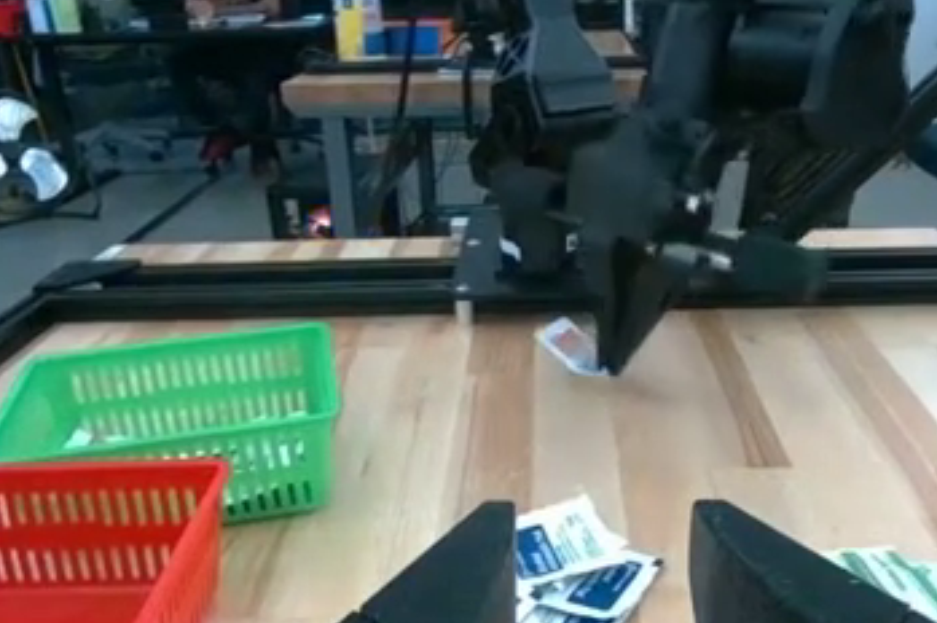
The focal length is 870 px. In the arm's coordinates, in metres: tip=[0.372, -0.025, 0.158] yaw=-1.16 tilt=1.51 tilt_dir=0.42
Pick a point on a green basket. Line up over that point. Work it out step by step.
Green basket: at (229, 396)
Going straight down, the gripper lands: below the picture
Offset right in the picture ≈ -0.187 m
Offset up in the picture ≈ 0.345 m
Picture right, in the arm's axes = (cos(yaw), sin(yaw)) = (cos(-1.16), sin(-1.16)) = (0.399, -0.917)
Picture up, in the arm's axes = (-sin(yaw), cos(yaw)) = (0.917, 0.399)
Move = offset right * picture right + offset up * picture up = -0.187 * (0.399, -0.917) + 0.345 * (0.917, 0.399) = (0.242, 0.309) m
Target = tip + move = (0.372, -0.025) + (0.242, 0.309) = (0.614, 0.284) m
Distance to move = sqrt(0.242^2 + 0.309^2) = 0.392 m
Lined up already (within 0.02 m)? 0.392 >= 0.02, so no
